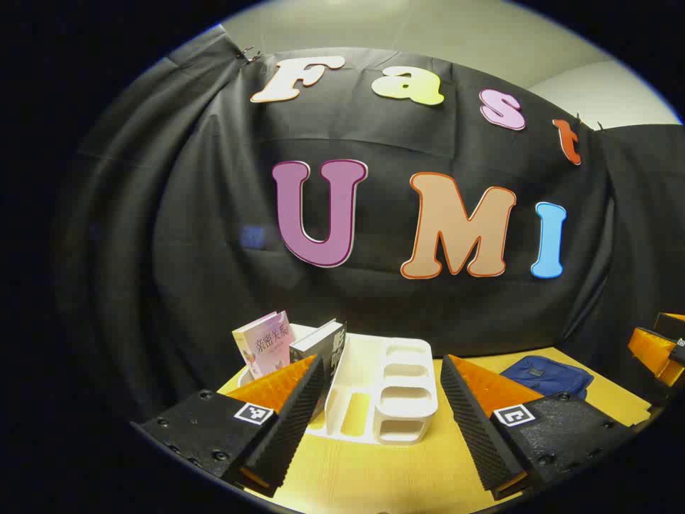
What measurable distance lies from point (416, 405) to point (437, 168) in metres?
0.590

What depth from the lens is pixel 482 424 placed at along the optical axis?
5.1 centimetres

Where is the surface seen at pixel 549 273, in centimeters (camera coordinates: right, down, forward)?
(65.1, 5.6, 50.2)

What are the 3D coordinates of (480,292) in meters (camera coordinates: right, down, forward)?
(0.385, 0.114, 0.550)

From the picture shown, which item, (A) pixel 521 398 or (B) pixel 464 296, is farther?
(B) pixel 464 296

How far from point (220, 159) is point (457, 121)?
68.7 centimetres

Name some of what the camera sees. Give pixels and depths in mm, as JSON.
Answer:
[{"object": "dark book", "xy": [318, 343], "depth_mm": 350}, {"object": "white bookshelf", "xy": [386, 400], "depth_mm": 295}, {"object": "pink book", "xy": [265, 343], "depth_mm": 404}]

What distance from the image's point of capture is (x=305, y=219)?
57.6cm

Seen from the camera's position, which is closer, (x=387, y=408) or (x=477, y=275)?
(x=387, y=408)

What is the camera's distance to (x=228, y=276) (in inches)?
24.38

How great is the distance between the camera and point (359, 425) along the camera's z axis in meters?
0.357

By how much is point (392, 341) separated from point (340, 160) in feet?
1.650

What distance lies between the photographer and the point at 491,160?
480 mm

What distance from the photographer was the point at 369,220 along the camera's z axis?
54.9 centimetres

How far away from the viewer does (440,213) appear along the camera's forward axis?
0.520 meters

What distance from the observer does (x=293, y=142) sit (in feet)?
1.792

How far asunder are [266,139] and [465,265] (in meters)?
0.689

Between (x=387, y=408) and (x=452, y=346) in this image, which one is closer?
(x=387, y=408)
